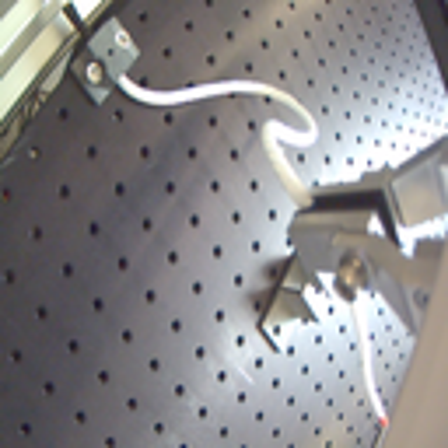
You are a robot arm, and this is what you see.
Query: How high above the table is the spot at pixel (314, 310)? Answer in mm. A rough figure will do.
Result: 28 millimeters
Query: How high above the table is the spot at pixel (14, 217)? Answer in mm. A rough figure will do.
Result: 0 millimeters
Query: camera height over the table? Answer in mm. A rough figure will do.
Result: 212 millimeters
